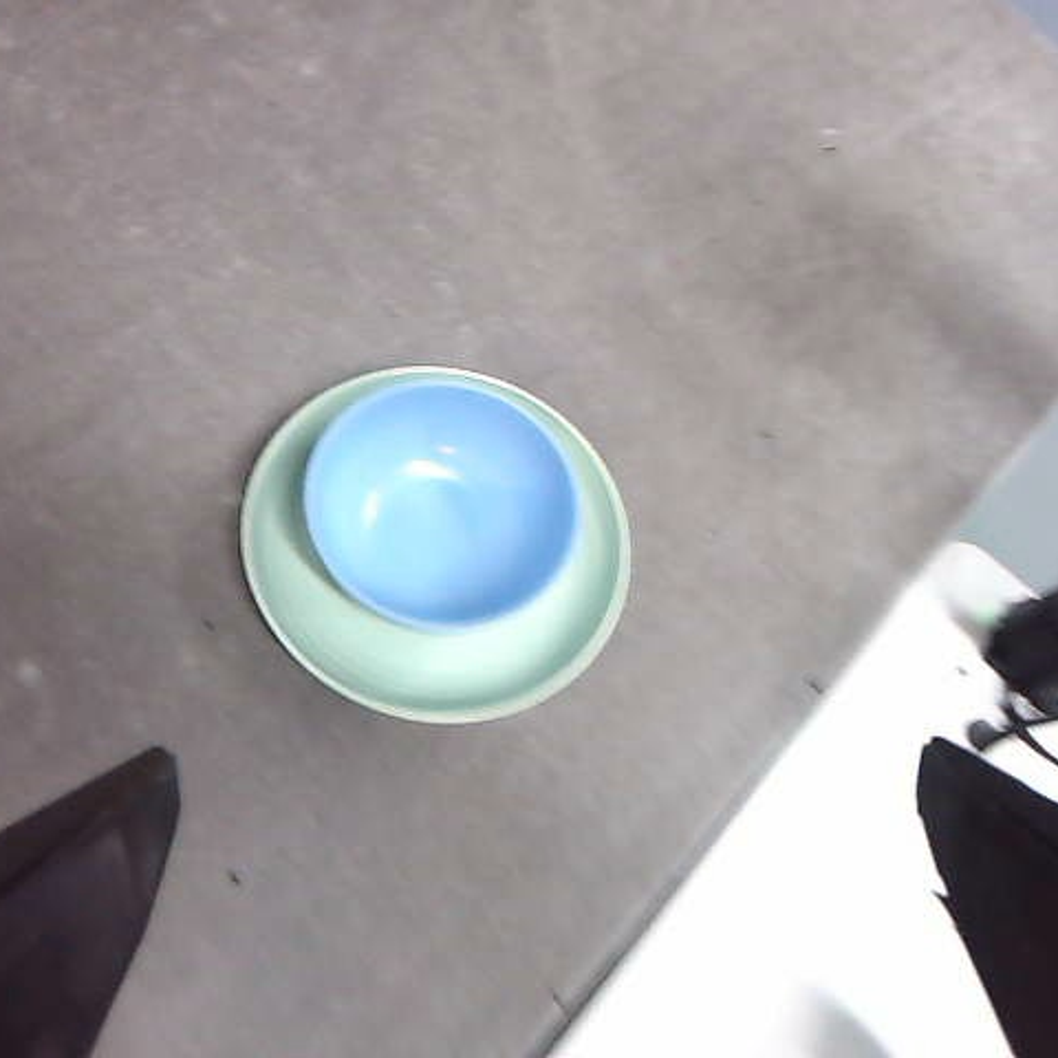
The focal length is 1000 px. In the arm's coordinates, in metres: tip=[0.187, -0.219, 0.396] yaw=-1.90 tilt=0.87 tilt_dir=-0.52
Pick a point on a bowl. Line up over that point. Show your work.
Bowl: pixel (439, 501)
Where the gripper would land: (375, 985)
Gap right in the image ≈ 0.015 m
Gap up in the image ≈ 0.234 m
Image right, in the arm's axes = (cos(yaw), sin(yaw)) = (cos(-1.90), sin(-1.90)) = (-0.323, -0.946)
Image up, in the arm's axes = (-sin(yaw), cos(yaw)) = (0.946, -0.323)
Move = gap right × image right + gap up × image up = 0.015 × (-0.323, -0.946) + 0.234 × (0.946, -0.323) = (0.217, -0.090) m
Goal = tip + move = (0.187, -0.219) + (0.217, -0.090) = (0.404, -0.309) m
Length of the move = √(0.217² + (-0.090)²) = 0.235 m
Already lined up (within 0.02 m)? 0.235 ≥ 0.02, so no
